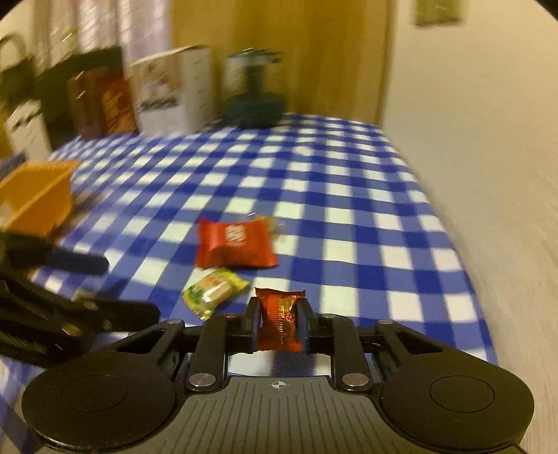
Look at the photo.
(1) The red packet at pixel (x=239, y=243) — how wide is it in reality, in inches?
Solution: 1.4in
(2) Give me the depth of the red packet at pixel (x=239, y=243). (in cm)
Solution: 21.0cm
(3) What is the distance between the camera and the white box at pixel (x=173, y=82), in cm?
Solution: 40.8cm
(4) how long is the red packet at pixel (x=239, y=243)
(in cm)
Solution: 6.1cm
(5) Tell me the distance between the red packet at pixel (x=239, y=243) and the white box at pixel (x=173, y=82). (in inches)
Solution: 16.0in
